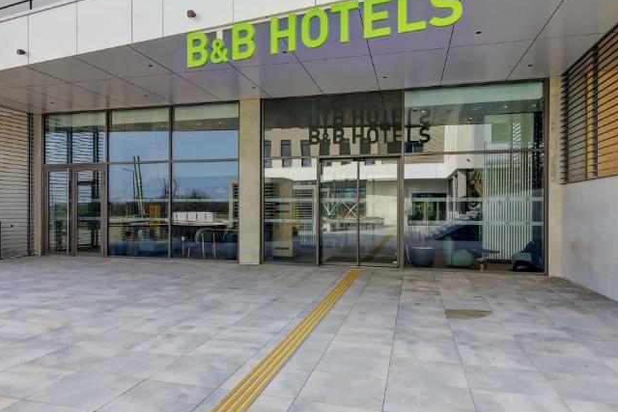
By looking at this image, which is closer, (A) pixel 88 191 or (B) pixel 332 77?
(B) pixel 332 77

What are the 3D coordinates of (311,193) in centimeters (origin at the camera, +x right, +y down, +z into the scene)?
(2, -33, 1300)

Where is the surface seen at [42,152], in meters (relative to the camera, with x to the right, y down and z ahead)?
(-8.66, -1.73, 14.80)

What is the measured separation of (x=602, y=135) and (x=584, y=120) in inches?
30.4

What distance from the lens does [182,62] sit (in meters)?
9.80

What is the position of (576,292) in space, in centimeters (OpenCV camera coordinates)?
(484, 160, 967)

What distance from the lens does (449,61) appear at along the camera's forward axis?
10164 millimetres

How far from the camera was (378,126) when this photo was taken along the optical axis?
41.7 feet

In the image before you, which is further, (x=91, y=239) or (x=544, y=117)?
(x=91, y=239)

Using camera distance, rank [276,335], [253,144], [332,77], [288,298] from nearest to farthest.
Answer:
[276,335] → [288,298] → [332,77] → [253,144]

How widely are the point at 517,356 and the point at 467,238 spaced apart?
683 centimetres

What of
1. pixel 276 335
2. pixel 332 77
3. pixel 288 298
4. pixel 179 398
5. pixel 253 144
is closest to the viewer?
pixel 179 398

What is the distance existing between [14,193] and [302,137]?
368 inches

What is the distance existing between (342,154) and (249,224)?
3068mm

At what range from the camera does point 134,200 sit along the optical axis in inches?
553

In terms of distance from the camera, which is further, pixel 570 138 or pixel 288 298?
pixel 570 138

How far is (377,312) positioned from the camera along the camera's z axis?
7.64 m

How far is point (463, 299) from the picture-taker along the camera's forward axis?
8.83 m

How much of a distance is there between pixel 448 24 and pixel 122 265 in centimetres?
973

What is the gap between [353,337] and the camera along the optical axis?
6155 millimetres

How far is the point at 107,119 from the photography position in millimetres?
14330

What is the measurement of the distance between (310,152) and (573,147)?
578 centimetres

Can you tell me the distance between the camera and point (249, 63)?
32.0 ft
